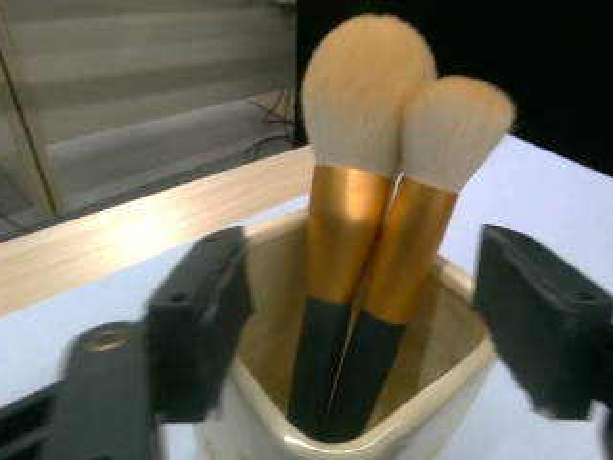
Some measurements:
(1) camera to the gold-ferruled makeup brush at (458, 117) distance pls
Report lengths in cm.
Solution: The camera is 11.6 centimeters from the gold-ferruled makeup brush at (458, 117).
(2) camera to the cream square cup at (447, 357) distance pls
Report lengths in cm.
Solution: The camera is 14.5 centimeters from the cream square cup at (447, 357).
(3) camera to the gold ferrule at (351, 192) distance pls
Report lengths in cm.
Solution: The camera is 13.8 centimeters from the gold ferrule at (351, 192).
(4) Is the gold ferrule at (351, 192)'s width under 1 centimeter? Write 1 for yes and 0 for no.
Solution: 0
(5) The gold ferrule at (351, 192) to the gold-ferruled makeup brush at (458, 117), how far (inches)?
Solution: About 1.6 inches apart.
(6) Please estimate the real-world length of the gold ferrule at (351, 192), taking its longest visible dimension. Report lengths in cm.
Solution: Around 4.5 centimeters, longest side.
